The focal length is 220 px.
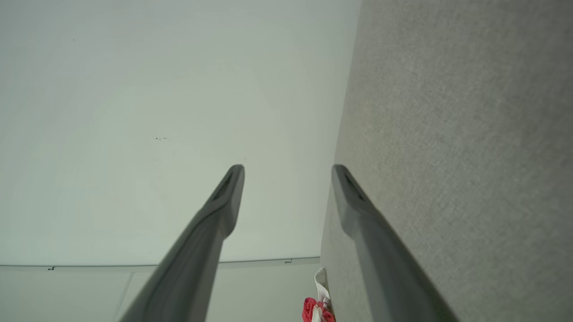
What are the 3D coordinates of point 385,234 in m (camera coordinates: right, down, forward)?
(0.032, 0.024, 0.069)

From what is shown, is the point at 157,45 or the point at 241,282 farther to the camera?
the point at 241,282

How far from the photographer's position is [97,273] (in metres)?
0.99

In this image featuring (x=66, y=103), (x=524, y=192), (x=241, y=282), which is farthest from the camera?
(x=241, y=282)

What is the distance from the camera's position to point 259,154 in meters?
0.74

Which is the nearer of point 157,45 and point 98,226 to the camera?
point 157,45

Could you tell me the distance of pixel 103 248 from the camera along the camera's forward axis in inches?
41.86

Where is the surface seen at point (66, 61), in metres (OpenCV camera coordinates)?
(-0.591, -0.259, 0.557)

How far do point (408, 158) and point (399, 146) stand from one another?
0.059 feet

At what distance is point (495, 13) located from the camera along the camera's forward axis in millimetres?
117

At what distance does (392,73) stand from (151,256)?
1.36m

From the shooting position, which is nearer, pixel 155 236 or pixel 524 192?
pixel 524 192

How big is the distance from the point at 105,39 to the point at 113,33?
1.19 inches

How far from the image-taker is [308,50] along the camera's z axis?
55.0 cm

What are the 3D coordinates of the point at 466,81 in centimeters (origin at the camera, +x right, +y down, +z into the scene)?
(11.8, -5.0, 13.9)

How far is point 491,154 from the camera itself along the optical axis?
125 millimetres

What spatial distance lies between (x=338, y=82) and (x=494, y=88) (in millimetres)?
509

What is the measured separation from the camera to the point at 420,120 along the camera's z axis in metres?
0.18

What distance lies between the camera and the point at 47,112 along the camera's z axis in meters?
0.64

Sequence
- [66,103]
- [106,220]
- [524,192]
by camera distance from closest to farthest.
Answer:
[524,192] → [66,103] → [106,220]

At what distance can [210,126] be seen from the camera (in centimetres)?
68.0

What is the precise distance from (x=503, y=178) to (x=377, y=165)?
147 millimetres

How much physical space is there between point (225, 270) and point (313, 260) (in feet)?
1.52
